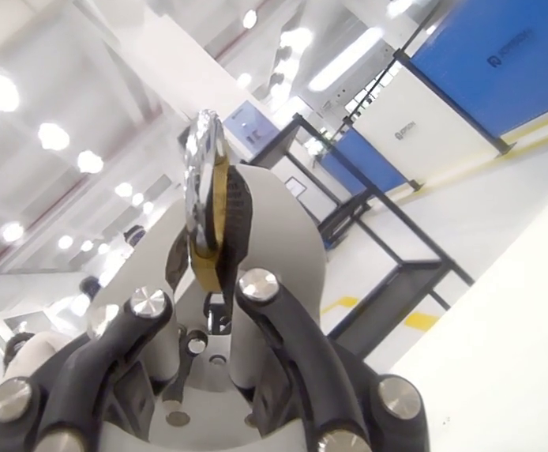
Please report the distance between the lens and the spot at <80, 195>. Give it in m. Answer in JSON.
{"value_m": 5.692}
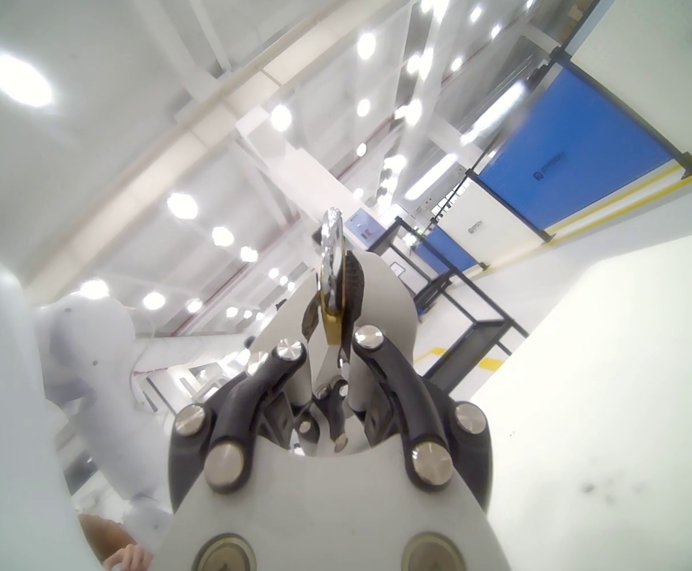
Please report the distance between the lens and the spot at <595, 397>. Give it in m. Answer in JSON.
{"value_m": 0.337}
